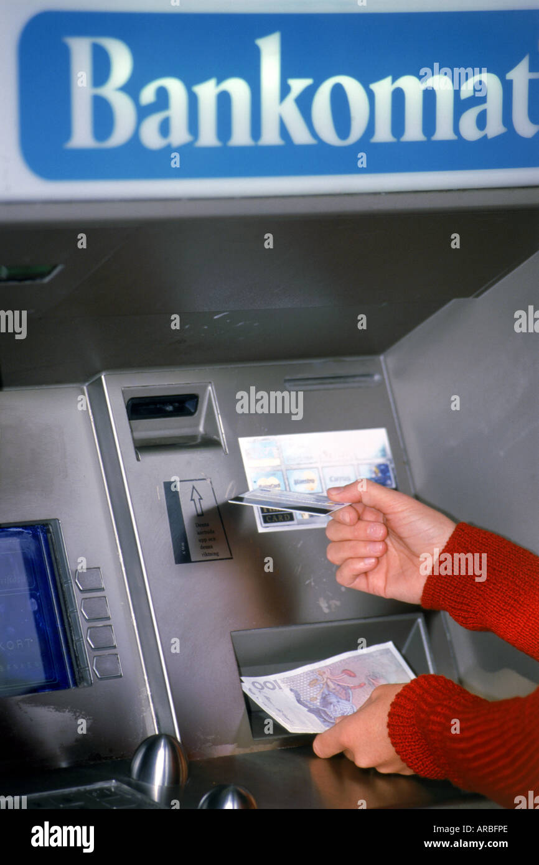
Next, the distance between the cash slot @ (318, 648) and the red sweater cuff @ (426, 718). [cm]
16.5 centimeters
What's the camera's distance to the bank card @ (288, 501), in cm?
Close to 99.6 centimeters.
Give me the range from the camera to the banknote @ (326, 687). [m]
It's about 1.034 meters away.
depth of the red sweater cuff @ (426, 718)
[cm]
Somewhere near 91.4 centimeters.
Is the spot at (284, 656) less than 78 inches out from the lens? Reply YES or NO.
YES
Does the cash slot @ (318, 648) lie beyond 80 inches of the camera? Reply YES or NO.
NO
